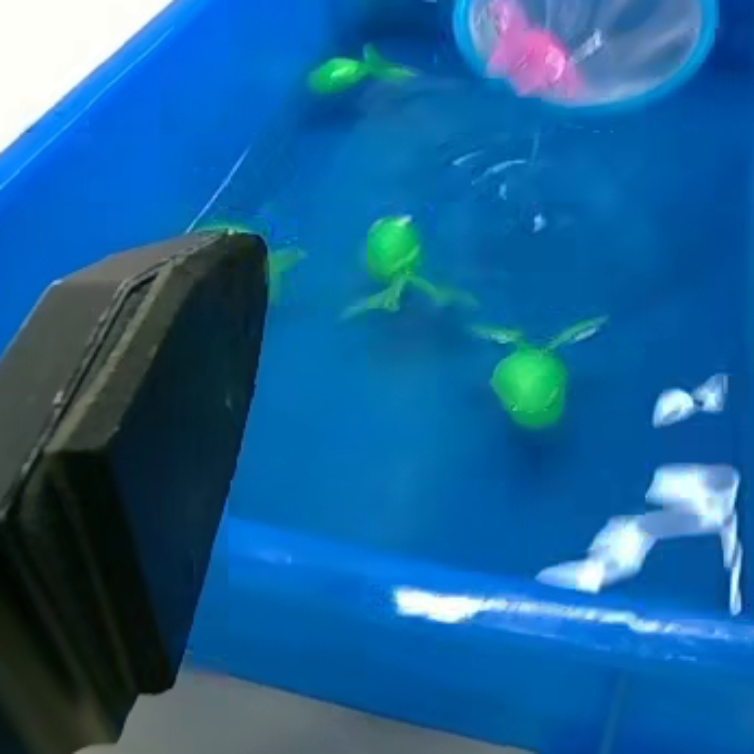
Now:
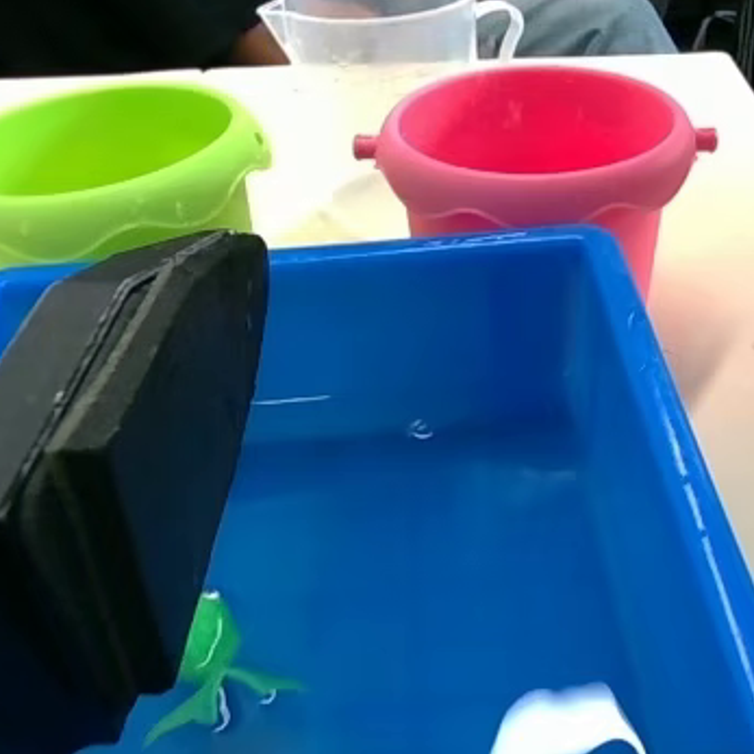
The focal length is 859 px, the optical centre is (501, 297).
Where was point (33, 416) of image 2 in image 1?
on the gripper
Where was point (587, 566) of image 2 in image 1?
[737, 168]
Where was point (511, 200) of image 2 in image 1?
out of view
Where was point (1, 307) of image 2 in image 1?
out of view
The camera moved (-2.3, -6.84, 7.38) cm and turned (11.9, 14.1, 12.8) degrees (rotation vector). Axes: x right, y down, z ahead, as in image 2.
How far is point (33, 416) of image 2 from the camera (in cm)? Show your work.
Match in image 1: it moves with the camera, so can't triangulate
Depth by eye ≈ 5.9 cm
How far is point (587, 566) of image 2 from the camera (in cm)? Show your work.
Match in image 1: (737, 168)
Lens distortion: small
Without the rotation = (737, 168) rotated by (-11.9, -14.1, -12.8) degrees = (506, 324)
Shift in y = 324 - 566 = -242 px
Pixels from centre = 324 - 297 = 27 px
Depth = (focal length * move down - pixels from centre * move ahead) / shift = (859 * (-6.84) - 27 * 7.38) / (-242) = (-5875.56 - 199.26) / (-242) = -6074.82 / (-242) = 25.1 cm
